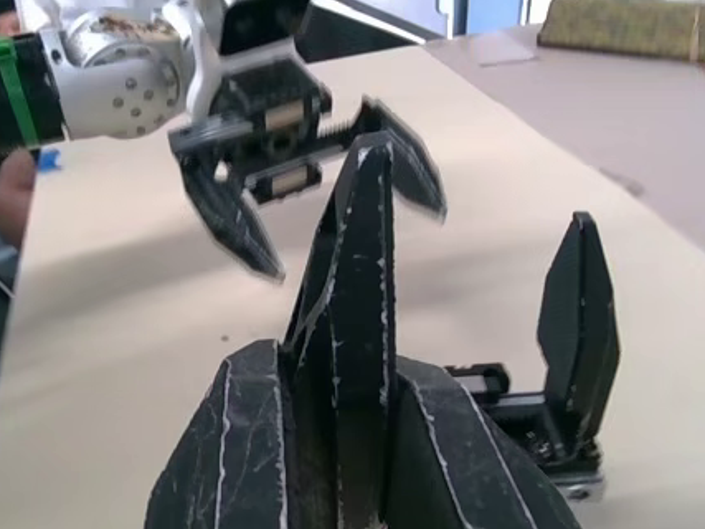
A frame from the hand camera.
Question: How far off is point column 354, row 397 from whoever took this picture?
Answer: I'd estimate 7.6 cm.

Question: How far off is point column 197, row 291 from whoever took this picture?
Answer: I'd estimate 37.1 cm.

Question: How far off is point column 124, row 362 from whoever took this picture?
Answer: I'd estimate 32.3 cm.

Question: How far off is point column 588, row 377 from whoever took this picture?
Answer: I'd estimate 18.0 cm.

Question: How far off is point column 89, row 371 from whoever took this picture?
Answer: I'd estimate 32.0 cm.

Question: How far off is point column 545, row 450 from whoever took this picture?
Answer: I'd estimate 19.2 cm.

